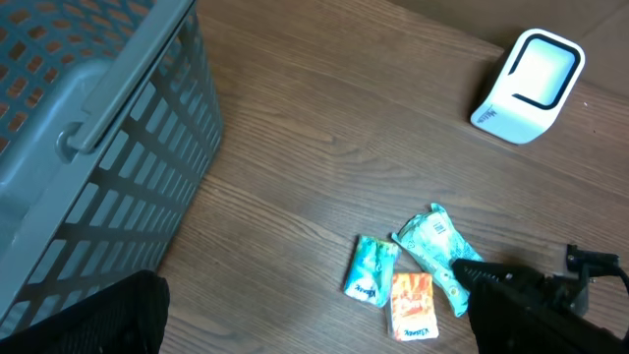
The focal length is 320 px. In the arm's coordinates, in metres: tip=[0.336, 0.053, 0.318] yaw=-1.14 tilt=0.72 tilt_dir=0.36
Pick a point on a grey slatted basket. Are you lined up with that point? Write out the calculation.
Grey slatted basket: pixel (112, 124)
Where the gripper would land if lowered vertically: (297, 269)
Offset right in the picture ≈ -0.101 m
Offset up in the picture ≈ 0.075 m
Picture right, in the arm's axes = (cos(yaw), sin(yaw)) = (cos(-1.14), sin(-1.14)) = (0.418, -0.909)
Picture up, in the arm's axes = (-sin(yaw), cos(yaw)) = (0.909, 0.418)
Move = offset right × picture right + offset up × picture up = -0.101 × (0.418, -0.909) + 0.075 × (0.909, 0.418) = (0.026, 0.123) m
New position = tip + move = (0.336, 0.053) + (0.026, 0.123) = (0.362, 0.176) m
Length of the move = √(0.026² + 0.123²) = 0.126 m
Lined up (within 0.02 m)? 0.126 ≥ 0.02, so no
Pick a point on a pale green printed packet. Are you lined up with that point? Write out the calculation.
Pale green printed packet: pixel (428, 237)
Where the gripper would land if lowered vertically: (297, 269)
Offset right in the picture ≈ 0.165 m
Offset up in the picture ≈ 0.042 m
Picture right, in the arm's axes = (cos(yaw), sin(yaw)) = (cos(-1.14), sin(-1.14)) = (0.418, -0.909)
Picture up, in the arm's axes = (-sin(yaw), cos(yaw)) = (0.909, 0.418)
Move = offset right × picture right + offset up × picture up = 0.165 × (0.418, -0.909) + 0.042 × (0.909, 0.418) = (0.107, -0.132) m
New position = tip + move = (0.336, 0.053) + (0.107, -0.132) = (0.443, -0.079) m
Length of the move = √(0.107² + (-0.132)²) = 0.170 m
Lined up (within 0.02 m)? 0.170 ≥ 0.02, so no
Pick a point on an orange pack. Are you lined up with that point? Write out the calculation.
Orange pack: pixel (411, 305)
Where the gripper would land if lowered vertically: (297, 269)
Offset right in the picture ≈ 0.136 m
Offset up in the picture ≈ -0.038 m
Picture right, in the arm's axes = (cos(yaw), sin(yaw)) = (cos(-1.14), sin(-1.14)) = (0.418, -0.909)
Picture up, in the arm's axes = (-sin(yaw), cos(yaw)) = (0.909, 0.418)
Move = offset right × picture right + offset up × picture up = 0.136 × (0.418, -0.909) + (-0.038) × (0.909, 0.418) = (0.022, -0.140) m
New position = tip + move = (0.336, 0.053) + (0.022, -0.140) = (0.358, -0.087) m
Length of the move = √(0.022² + (-0.140)²) = 0.142 m
Lined up (within 0.02 m)? 0.142 ≥ 0.02, so no
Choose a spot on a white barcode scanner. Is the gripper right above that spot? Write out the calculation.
White barcode scanner: pixel (516, 113)
Where the gripper would land if lowered vertically: (297, 269)
Offset right in the picture ≈ 0.278 m
Offset up in the picture ≈ 0.199 m
Picture right, in the arm's axes = (cos(yaw), sin(yaw)) = (cos(-1.14), sin(-1.14)) = (0.418, -0.909)
Picture up, in the arm's axes = (-sin(yaw), cos(yaw)) = (0.909, 0.418)
Move = offset right × picture right + offset up × picture up = 0.278 × (0.418, -0.909) + 0.199 × (0.909, 0.418) = (0.297, -0.170) m
New position = tip + move = (0.336, 0.053) + (0.297, -0.170) = (0.633, -0.117) m
Length of the move = √(0.297² + (-0.170)²) = 0.342 m
Lined up (within 0.02 m)? 0.342 ≥ 0.02, so no
